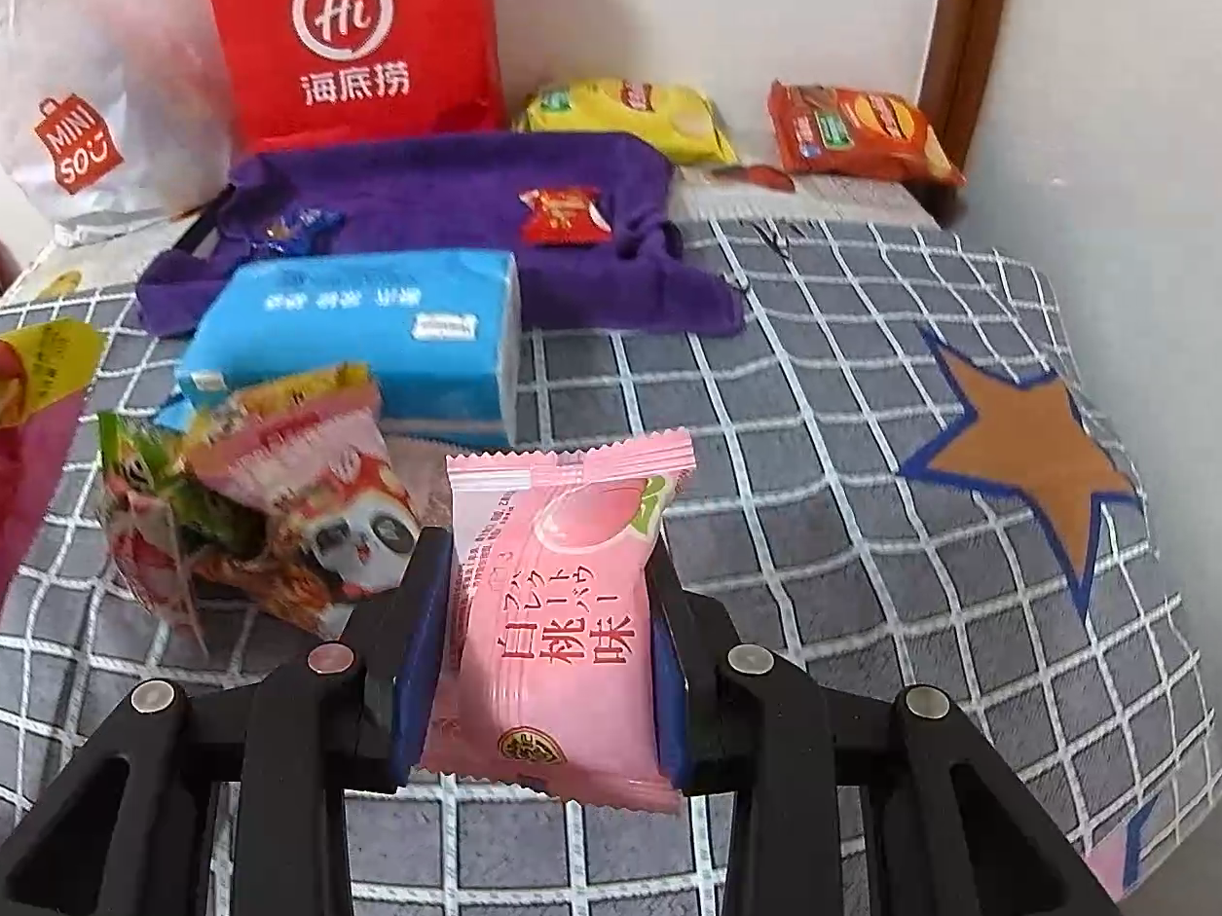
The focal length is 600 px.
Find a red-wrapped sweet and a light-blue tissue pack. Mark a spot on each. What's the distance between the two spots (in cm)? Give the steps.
Red-wrapped sweet: at (563, 211), depth ≈ 37.2 cm
Light-blue tissue pack: at (373, 335), depth ≈ 24.6 cm
Gap in the image plane ≈ 12.5 cm
Depth gap = 37.2 - 24.6 = 12.6 cm
Straight-line distance = sqrt(gap in the image plane^2 + depth gap^2) = sqrt(12.5^2 + 12.6^2) = 17.7 cm
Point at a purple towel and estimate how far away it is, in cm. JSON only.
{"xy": [452, 198], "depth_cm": 43.7}
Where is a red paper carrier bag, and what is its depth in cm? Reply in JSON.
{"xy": [354, 3], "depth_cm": 37.6}
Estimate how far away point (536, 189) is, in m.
0.436
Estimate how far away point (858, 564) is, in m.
0.213
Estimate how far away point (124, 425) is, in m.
0.211
